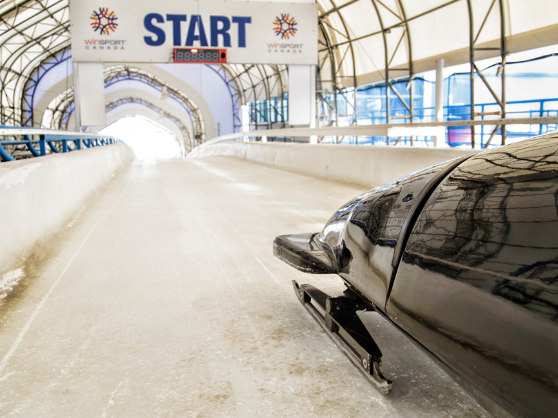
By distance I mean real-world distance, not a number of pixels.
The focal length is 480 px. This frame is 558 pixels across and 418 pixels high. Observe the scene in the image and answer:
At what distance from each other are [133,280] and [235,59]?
12.9 metres

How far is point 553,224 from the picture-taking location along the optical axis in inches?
36.1

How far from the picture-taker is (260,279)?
9.12 feet

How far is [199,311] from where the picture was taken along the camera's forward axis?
2312 mm

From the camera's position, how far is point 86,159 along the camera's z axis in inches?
254

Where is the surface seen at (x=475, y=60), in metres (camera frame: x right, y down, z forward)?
(5.47, -4.16, 13.28)

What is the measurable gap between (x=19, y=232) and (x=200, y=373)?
1.98 meters

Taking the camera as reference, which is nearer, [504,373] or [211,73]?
[504,373]

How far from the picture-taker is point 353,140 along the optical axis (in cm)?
2035

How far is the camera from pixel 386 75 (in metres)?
16.8

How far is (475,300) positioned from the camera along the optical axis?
103 cm

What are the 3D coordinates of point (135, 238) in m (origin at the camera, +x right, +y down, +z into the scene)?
(-1.15, 0.24, 3.84)

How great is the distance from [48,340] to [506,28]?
1296cm

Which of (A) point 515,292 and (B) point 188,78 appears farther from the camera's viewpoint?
(B) point 188,78

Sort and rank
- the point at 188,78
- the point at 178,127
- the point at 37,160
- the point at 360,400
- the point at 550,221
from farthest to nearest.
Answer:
the point at 178,127 → the point at 188,78 → the point at 37,160 → the point at 360,400 → the point at 550,221

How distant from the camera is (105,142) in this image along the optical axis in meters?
17.2

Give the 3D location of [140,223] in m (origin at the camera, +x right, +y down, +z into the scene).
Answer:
(-1.30, 0.14, 4.48)

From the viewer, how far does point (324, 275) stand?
2.82 meters

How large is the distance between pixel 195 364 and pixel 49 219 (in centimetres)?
268

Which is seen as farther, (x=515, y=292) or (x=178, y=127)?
(x=178, y=127)

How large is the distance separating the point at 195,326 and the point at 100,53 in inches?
546

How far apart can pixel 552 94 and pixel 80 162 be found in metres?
15.8

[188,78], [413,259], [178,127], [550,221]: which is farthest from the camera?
[178,127]
